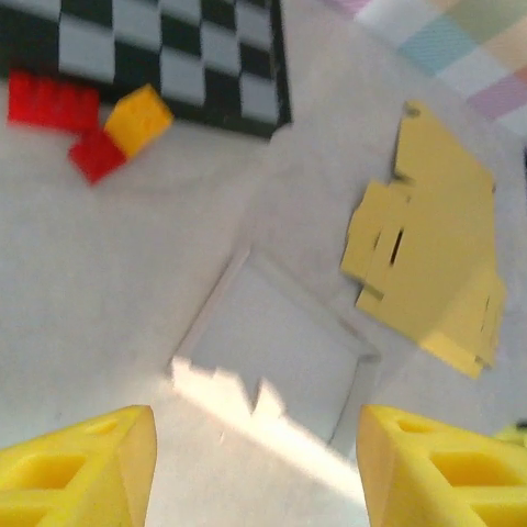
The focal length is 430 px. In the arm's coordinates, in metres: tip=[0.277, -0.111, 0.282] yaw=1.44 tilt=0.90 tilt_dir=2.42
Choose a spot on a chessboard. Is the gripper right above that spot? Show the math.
Chessboard: pixel (211, 55)
Where the gripper would land: (40, 392)
Offset right in the image ≈ 0.103 m
Offset up in the image ≈ 0.294 m
Image right, in the arm's axes = (cos(yaw), sin(yaw)) = (cos(1.44), sin(1.44)) = (0.130, 0.991)
Image up, in the arm's axes = (-sin(yaw), cos(yaw)) = (-0.991, 0.130)
Move = offset right × image right + offset up × image up = 0.103 × (0.130, 0.991) + 0.294 × (-0.991, 0.130) = (-0.278, 0.140) m
Goal = tip + move = (0.277, -0.111) + (-0.278, 0.140) = (-0.001, 0.029) m
Distance to move = √((-0.278)² + 0.140²) = 0.311 m
Lined up (within 0.02 m)? 0.311 ≥ 0.02, so no
